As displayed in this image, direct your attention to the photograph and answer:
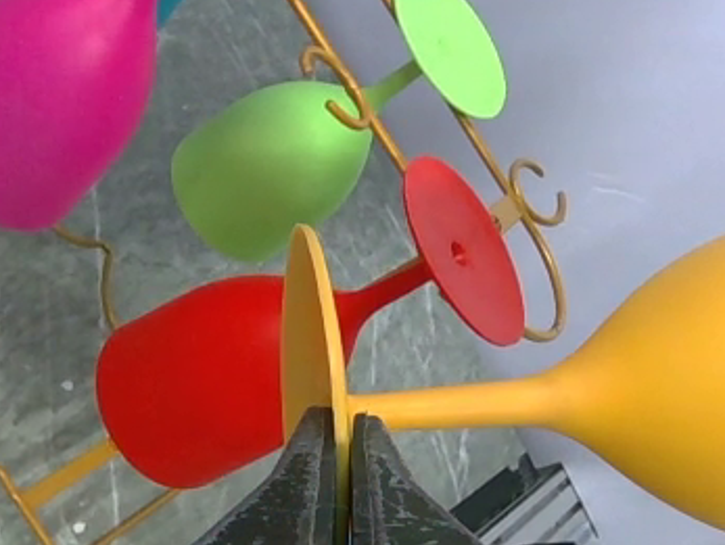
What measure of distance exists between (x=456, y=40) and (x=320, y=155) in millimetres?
84

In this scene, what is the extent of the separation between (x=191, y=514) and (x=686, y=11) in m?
0.623

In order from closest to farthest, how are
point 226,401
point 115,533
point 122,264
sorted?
point 226,401 → point 115,533 → point 122,264

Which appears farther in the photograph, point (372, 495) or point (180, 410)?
point (180, 410)

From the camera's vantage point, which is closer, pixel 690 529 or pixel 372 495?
pixel 372 495

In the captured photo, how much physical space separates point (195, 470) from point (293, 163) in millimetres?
156

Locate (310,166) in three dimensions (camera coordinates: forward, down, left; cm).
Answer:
(40.7, -5.2, 2.6)

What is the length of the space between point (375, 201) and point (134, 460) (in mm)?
580

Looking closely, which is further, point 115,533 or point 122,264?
point 122,264

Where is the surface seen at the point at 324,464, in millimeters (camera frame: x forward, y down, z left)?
(118, 28, 5)

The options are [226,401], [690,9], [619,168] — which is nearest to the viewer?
[226,401]

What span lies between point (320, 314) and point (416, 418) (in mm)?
29

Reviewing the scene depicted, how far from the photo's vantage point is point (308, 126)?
403 mm

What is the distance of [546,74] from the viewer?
85.8 centimetres

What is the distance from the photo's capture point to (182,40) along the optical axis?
0.775 m

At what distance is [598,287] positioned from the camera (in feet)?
2.818

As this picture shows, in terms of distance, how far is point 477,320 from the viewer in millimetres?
273

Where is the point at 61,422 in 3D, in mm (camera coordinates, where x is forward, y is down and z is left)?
(524, 98, 196)

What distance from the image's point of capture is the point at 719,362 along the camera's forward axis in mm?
156

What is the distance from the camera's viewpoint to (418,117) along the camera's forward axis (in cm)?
95.5

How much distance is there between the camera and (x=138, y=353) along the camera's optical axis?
13.27 inches

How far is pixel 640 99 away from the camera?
805mm

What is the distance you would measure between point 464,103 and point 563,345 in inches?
22.58
